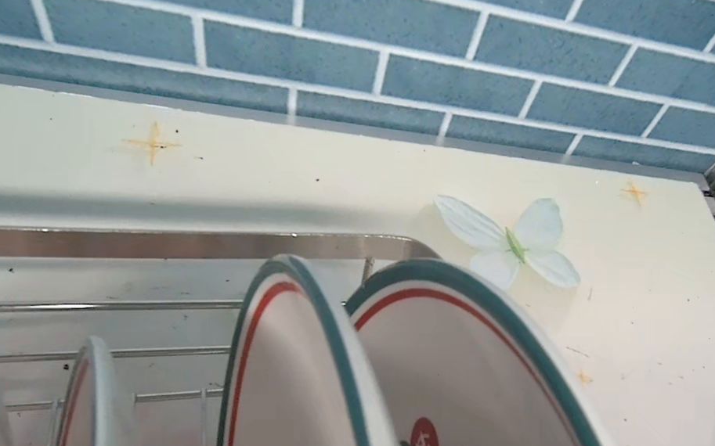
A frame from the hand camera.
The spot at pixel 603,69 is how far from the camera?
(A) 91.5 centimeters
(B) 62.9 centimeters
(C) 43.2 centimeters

C

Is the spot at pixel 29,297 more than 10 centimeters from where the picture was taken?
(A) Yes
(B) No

A

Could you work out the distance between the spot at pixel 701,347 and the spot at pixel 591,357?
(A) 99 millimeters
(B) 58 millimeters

A

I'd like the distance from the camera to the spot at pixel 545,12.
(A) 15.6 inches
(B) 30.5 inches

A

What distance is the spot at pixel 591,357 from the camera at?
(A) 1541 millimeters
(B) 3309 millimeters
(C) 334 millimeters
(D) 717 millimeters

C

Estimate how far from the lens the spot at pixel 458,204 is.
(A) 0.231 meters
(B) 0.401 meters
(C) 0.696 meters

B

